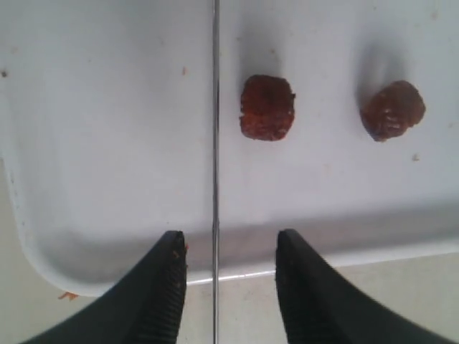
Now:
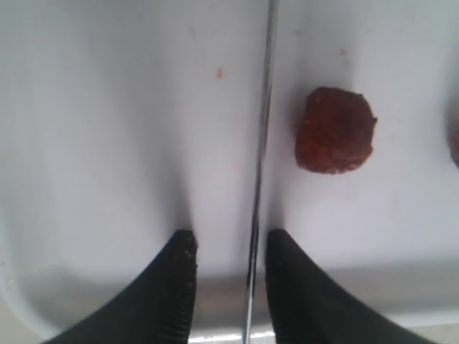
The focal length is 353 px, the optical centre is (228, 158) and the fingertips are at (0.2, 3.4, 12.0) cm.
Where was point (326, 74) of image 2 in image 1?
[261, 68]
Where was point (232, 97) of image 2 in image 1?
[193, 88]
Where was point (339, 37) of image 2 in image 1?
[268, 40]
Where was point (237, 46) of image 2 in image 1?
[194, 50]
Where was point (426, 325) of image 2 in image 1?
[357, 263]
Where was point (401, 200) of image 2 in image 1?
[329, 163]
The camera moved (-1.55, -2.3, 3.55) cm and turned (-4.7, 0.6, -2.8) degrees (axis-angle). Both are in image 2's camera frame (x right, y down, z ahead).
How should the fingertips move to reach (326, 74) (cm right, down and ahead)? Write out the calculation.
Match in image 1: (261, 68)
Lens distortion: small
Without the rotation = (261, 68) rotated by (4.7, -0.6, 2.8) degrees = (263, 38)
Shift in x = 263 − 326 = -63 px
Pixels from centre = 263 − 228 = 35 px
Depth = (focal length × move right − pixels from centre × move ahead) / shift = (353 × (-1.55) − 35 × 3.55) / (-63) = (-547.15 − 124.25) / (-63) = -671.4 / (-63) = 10.7 cm
Right of the camera = (x − centre x) × depth / focal length = (326 − 228) × 10.7 / 353 = 3.0 cm
Down from the camera = (y − centre y) × depth / focal length = (74 − 158) × 10.7 / 353 = -2.5 cm
From the fingertips = (right, down, depth) − fingertips = (3.0, -2.5, 10.7) − (0.2, 3.4, 12.0) = (2.8, -5.9, -1.3) cm
Between the fingers? no
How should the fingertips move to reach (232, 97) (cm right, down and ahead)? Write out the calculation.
Match in image 1: (193, 88)
Lens distortion: small
Without the rotation = (193, 88) rotated by (4.7, -0.6, 2.8) degrees = (193, 55)
Shift in y = 55 − 97 = -42 px
Pixels from centre = 55 − 158 = -103 px
Depth = (focal length × move down − pixels from centre × move ahead) / shift = (353 × (-2.3) − (-103) × 3.55) / (-42) = (-811.9 − (-365.65)) / (-42) = -446.25 / (-42) = 10.6 cm
Right of the camera = (x − centre x) × depth / focal length = (232 − 228) × 10.6 / 353 = 0.1 cm
Down from the camera = (y − centre y) × depth / focal length = (97 − 158) × 10.6 / 353 = -1.8 cm
From the fingertips = (right, down, depth) − fingertips = (0.1, -1.8, 10.6) − (0.2, 3.4, 12.0) = (-0.1, -5.2, -1.4) cm
Between the fingers? no
